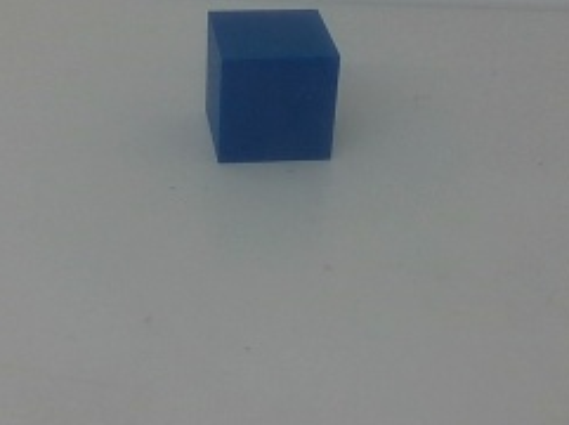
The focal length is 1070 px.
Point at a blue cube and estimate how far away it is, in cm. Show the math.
Pixel: (272, 53)
Opposite edges: (272, 10), (272, 159)
Size in pixels = 159 - 10 = 149 px
True size ≈ 6.8 cm
Depth = focal length * true size / size in pixels = 1070 * 6.8 / 149 = 48.8 cm
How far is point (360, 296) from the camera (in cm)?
39.6
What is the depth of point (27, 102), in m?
0.519
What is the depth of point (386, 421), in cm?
34.1
